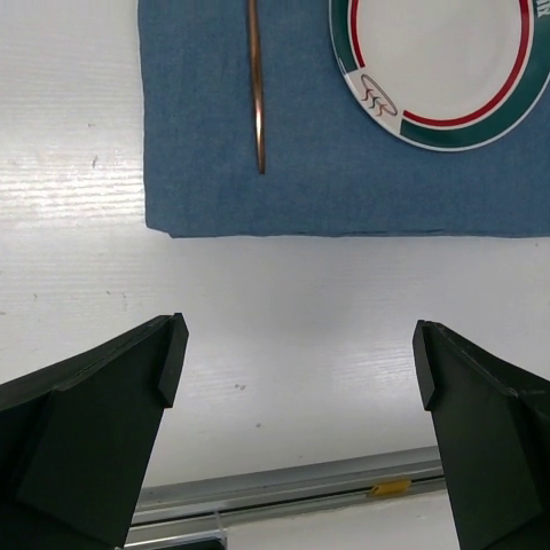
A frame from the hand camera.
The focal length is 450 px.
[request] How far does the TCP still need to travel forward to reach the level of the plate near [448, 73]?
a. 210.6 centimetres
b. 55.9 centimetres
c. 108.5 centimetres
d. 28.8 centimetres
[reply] d. 28.8 centimetres
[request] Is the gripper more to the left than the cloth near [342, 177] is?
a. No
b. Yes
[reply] b. Yes
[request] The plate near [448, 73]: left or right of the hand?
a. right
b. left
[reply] a. right
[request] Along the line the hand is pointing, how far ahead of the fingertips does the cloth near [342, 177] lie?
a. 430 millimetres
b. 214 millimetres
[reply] b. 214 millimetres
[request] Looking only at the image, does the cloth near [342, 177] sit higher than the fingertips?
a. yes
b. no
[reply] a. yes
